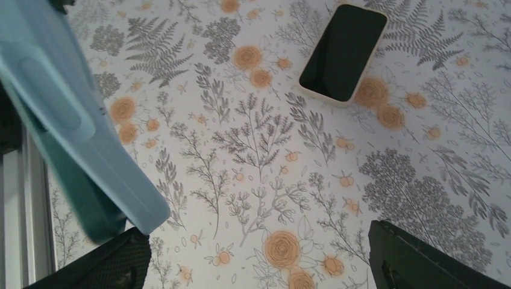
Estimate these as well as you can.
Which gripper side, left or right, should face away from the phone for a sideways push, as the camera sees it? left
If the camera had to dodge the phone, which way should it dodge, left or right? left
